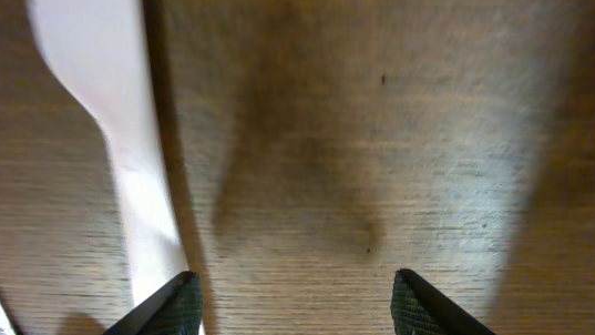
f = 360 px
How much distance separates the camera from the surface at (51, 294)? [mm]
It's 116 mm away.
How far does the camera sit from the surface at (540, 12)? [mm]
Somewhere near 70 mm.
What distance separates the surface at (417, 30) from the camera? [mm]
73 mm or so.
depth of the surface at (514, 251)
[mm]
That's 99 mm.
